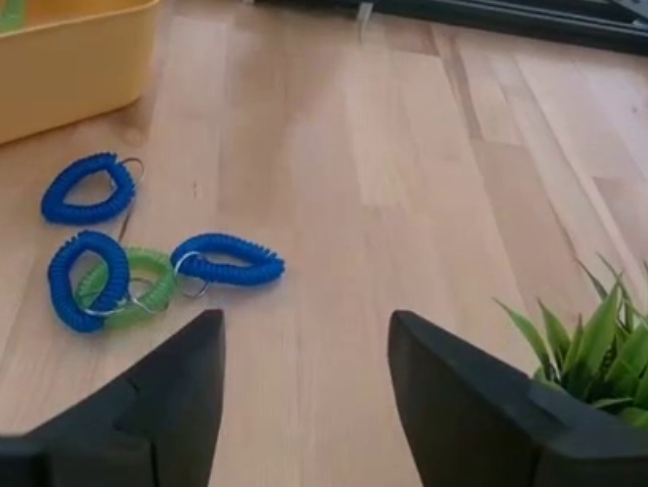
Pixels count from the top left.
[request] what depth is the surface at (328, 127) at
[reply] 38.4 centimetres
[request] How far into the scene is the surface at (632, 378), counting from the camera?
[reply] 16.7 centimetres
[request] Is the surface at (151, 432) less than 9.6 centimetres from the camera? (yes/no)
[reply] yes
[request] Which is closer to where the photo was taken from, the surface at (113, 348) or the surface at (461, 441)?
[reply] the surface at (461, 441)
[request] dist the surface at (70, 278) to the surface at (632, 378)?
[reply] 23.9 centimetres
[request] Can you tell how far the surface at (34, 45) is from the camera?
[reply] 25.4 centimetres
